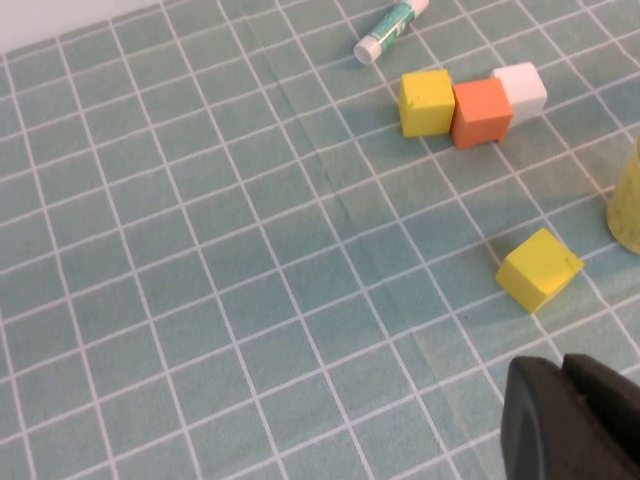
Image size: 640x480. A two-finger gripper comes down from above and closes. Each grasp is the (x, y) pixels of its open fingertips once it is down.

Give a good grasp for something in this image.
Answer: [[490, 306], [580, 254]]

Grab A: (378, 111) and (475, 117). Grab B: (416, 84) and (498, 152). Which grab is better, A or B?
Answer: B

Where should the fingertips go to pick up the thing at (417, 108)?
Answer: [[439, 165], [456, 75]]

